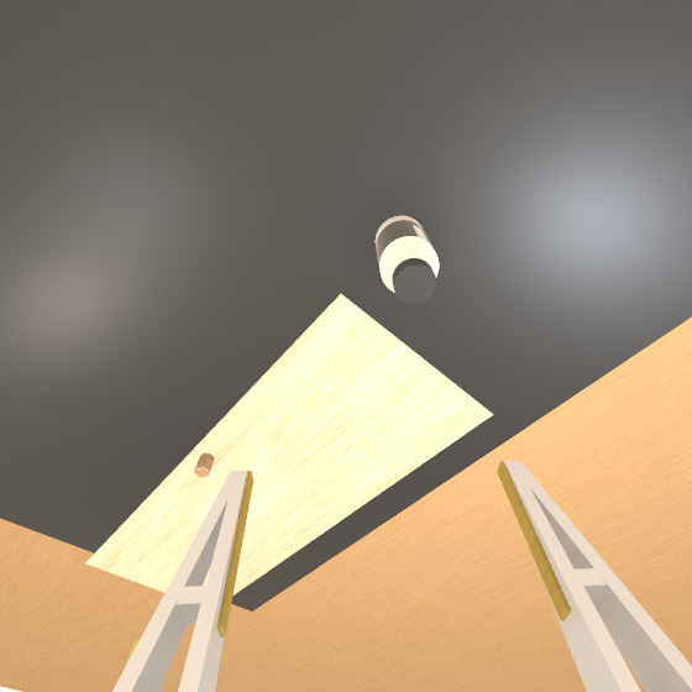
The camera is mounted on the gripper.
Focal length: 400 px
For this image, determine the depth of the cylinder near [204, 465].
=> 0.498 metres
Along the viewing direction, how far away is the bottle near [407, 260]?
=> 0.282 metres
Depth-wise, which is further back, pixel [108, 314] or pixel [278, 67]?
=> Pixel [108, 314]
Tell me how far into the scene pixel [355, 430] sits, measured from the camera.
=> 0.491 metres
